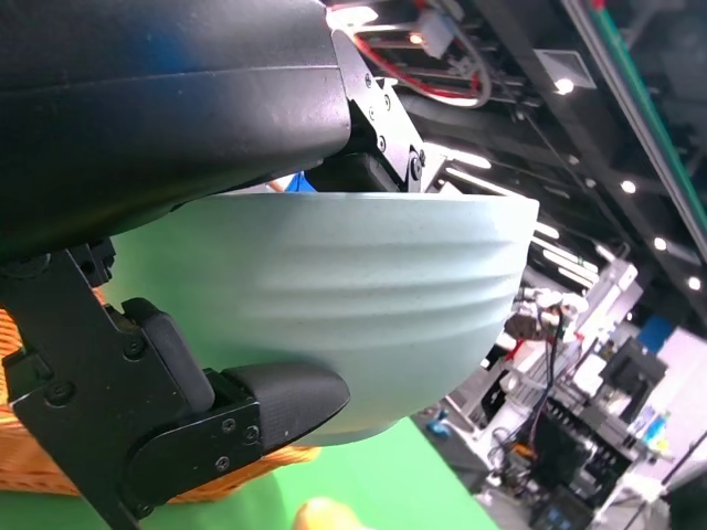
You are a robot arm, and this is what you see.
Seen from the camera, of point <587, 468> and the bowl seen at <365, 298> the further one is point <587, 468>.
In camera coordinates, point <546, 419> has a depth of nine feet.
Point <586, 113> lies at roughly eleven feet from the camera.
